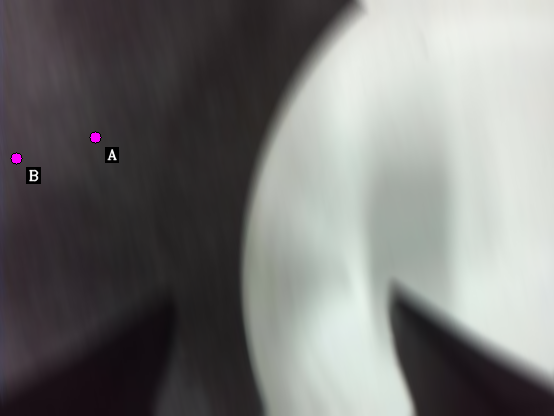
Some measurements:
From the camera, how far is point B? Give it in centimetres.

approximately 12.4 centimetres

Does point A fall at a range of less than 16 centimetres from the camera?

yes

